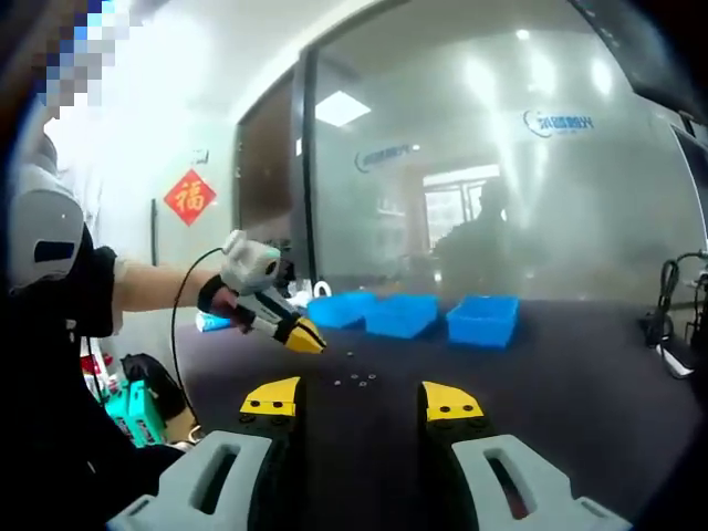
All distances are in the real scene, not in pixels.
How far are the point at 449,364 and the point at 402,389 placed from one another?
0.09m

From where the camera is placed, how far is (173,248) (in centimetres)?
128.9

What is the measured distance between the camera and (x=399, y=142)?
2.375 ft

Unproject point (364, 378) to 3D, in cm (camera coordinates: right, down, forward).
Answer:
(-0.2, 14.5, 29.8)

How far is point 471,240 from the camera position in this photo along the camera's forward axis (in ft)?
2.10

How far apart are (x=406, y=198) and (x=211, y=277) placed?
0.64 meters

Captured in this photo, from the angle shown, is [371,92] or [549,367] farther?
[371,92]

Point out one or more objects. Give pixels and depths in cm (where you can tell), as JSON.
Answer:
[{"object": "glass wall", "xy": [487, 166]}, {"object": "bins", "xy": [401, 314], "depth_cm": 43.4}, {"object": "cable", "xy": [666, 293]}]

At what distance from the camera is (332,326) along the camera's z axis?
1.788ft

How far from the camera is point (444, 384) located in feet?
0.83

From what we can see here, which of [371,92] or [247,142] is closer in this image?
[371,92]

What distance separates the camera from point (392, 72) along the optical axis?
2.212 feet

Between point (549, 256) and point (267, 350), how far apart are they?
0.73 m

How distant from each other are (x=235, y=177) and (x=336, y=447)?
6.691 ft

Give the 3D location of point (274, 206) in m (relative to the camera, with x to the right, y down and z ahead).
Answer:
(-0.583, -0.423, 1.376)

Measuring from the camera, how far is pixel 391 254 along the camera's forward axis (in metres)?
0.83

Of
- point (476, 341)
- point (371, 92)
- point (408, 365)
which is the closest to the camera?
point (408, 365)

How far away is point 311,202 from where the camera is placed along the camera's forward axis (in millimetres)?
1067
